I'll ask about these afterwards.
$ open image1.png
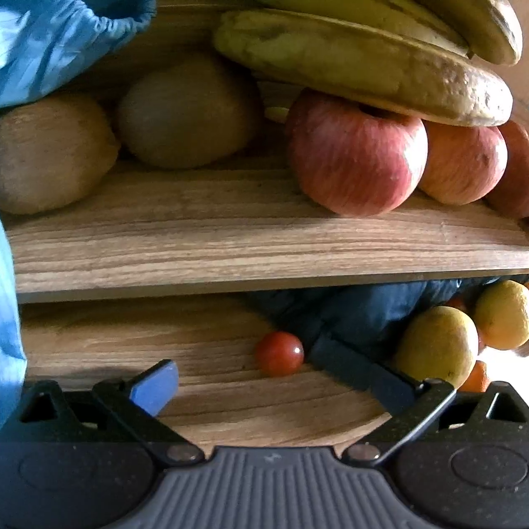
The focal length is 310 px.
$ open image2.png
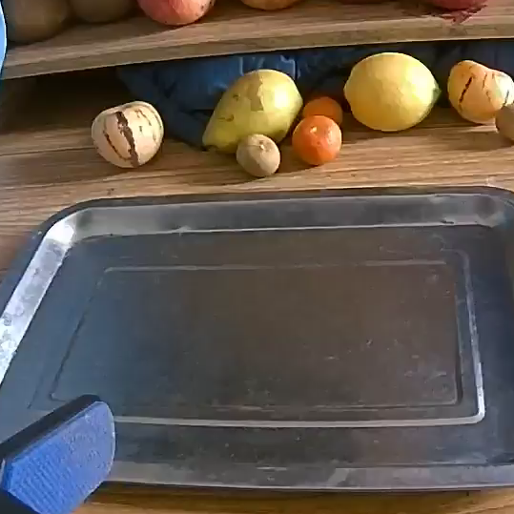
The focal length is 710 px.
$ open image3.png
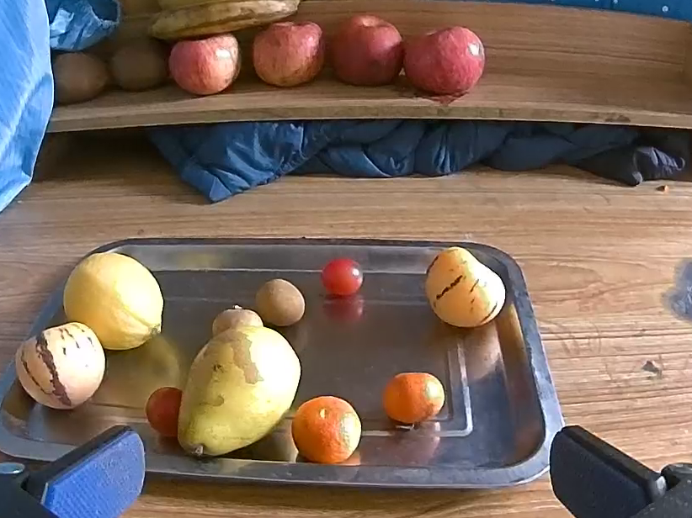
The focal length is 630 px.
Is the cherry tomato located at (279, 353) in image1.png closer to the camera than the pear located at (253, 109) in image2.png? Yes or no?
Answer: Yes.
